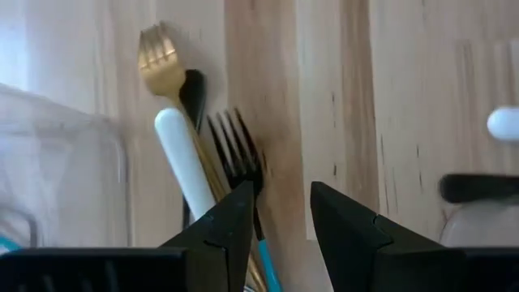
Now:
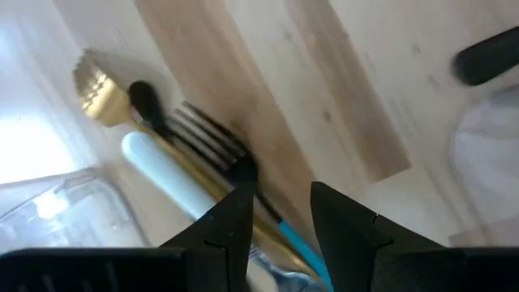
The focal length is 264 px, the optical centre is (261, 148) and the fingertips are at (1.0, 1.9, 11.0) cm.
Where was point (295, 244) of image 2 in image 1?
[264, 264]
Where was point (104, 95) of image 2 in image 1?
[164, 66]
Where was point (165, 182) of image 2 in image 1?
[176, 162]
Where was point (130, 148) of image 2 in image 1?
[161, 120]
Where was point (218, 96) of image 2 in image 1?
[258, 114]
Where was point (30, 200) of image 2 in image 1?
[29, 121]
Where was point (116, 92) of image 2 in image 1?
[176, 70]
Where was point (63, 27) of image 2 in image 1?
out of view
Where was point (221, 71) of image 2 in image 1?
[269, 98]
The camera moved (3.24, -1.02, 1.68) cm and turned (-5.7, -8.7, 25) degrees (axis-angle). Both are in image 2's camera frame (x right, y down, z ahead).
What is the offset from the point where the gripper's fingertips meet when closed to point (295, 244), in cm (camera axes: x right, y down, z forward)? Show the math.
In image 1: (264, 264)
Lens distortion: small
Without the rotation = (264, 264) rotated by (5.7, 8.7, -25) degrees = (345, 217)
Parallax in x = 345 − 295 = 50 px
Pixels from centre = 345 − 261 = 84 px
Depth = (focal length × move right − pixels from centre × move ahead) ÷ parallax = (264 × 3.24 − 84 × 1.68) ÷ 50 = (855.36 − 141.12) ÷ 50 = 714.24 ÷ 50 = 14.3 cm
Right of the camera = (x − centre x) × depth ÷ focal length = (295 − 261) × 14.3 ÷ 264 = 1.8 cm
Down from the camera = (y − centre y) × depth ÷ focal length = (244 − 148) × 14.3 ÷ 264 = 5.2 cm
From the fingertips = (right, down, depth) − fingertips = (1.8, 5.2, 14.3) − (1.0, 1.9, 11.0) = (0.8, 3.3, 3.3) cm
Between the fingers? no
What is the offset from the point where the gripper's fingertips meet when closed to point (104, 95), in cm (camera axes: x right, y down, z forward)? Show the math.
In image 1: (164, 66)
Lens distortion: small
Without the rotation = (164, 66) rotated by (5.7, 8.7, -25) degrees = (174, 82)
Parallax in x = 174 − 104 = 70 px
Pixels from centre = 174 − 261 = -87 px
Depth = (focal length × move right − pixels from centre × move ahead) ÷ parallax = (264 × 3.24 − (-87) × 1.68) ÷ 70 = (855.36 − (-146.16)) ÷ 70 = 1001.52 ÷ 70 = 14.3 cm
Right of the camera = (x − centre x) × depth ÷ focal length = (104 − 261) × 14.3 ÷ 264 = -8.5 cm
Down from the camera = (y − centre y) × depth ÷ focal length = (95 − 148) × 14.3 ÷ 264 = -2.9 cm
From the fingertips = (right, down, depth) − fingertips = (-8.5, -2.9, 14.3) − (1.0, 1.9, 11.0) = (-9.5, -4.8, 3.3) cm
Between the fingers? no
